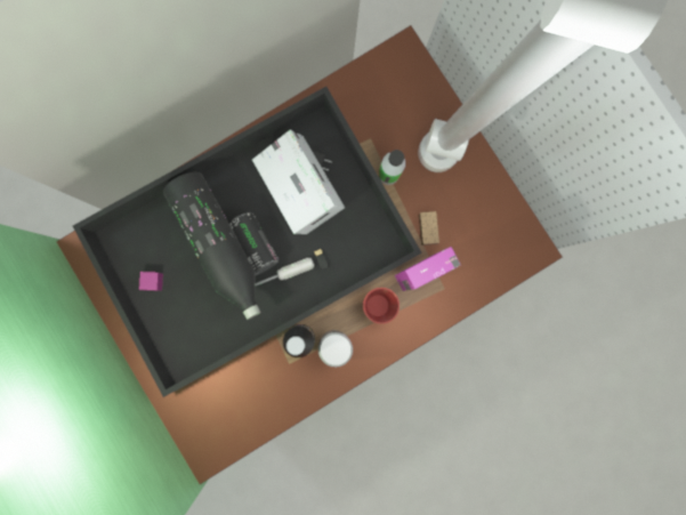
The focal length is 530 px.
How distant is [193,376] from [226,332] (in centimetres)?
12.2

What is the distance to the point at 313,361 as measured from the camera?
1142mm

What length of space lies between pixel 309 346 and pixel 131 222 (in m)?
0.497

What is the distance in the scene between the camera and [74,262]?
114.3 cm

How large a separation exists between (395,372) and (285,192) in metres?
1.084

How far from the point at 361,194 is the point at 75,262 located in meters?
0.643

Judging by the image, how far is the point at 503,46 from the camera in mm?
1122

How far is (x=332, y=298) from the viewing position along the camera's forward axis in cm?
107.9

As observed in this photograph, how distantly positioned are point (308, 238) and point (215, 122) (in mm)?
641

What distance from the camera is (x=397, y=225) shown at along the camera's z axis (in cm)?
111.9

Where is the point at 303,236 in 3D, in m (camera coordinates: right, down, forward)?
(-0.088, -0.044, 1.161)

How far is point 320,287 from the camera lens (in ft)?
3.780

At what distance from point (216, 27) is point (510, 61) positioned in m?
0.781

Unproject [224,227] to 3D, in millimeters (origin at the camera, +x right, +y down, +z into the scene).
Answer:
(-237, -58, 1051)

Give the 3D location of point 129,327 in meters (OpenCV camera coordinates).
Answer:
(-0.434, 0.142, 1.059)

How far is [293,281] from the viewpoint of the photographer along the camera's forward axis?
115.1 centimetres

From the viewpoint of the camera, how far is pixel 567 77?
995 mm

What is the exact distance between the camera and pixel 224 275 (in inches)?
40.19
